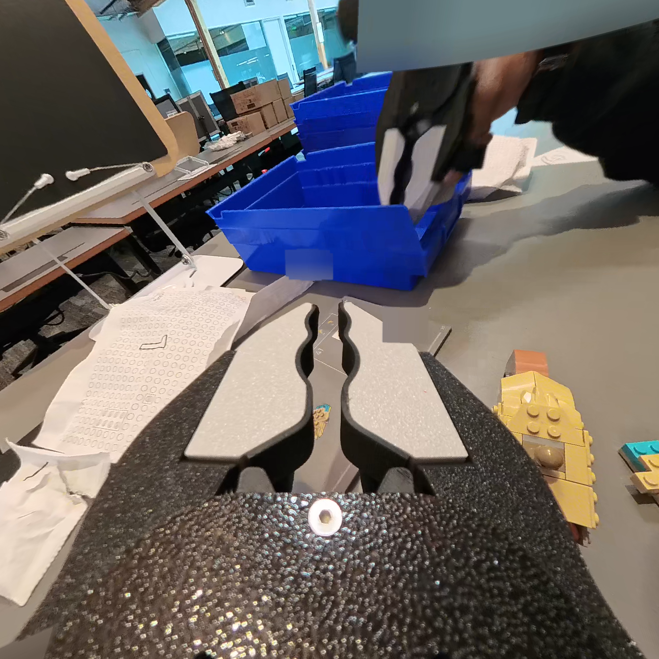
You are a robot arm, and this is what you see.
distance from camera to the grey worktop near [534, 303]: 10.1 inches
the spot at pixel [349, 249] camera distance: 11.8 inches
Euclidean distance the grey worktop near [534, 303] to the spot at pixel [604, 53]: 8.0 inches
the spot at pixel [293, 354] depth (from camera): 3.7 inches
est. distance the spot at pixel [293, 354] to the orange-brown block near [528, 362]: 6.1 inches
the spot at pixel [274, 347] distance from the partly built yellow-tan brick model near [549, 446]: 5.1 inches
